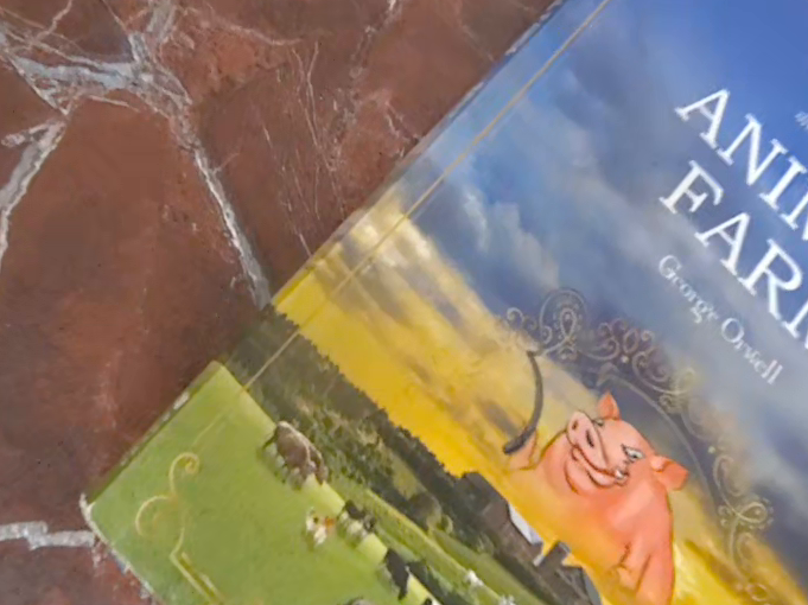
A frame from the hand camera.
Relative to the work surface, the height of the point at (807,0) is 0.015 m.
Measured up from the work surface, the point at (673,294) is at 0.015 m.
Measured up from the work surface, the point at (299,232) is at 0.000 m.
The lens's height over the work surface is 0.184 m.
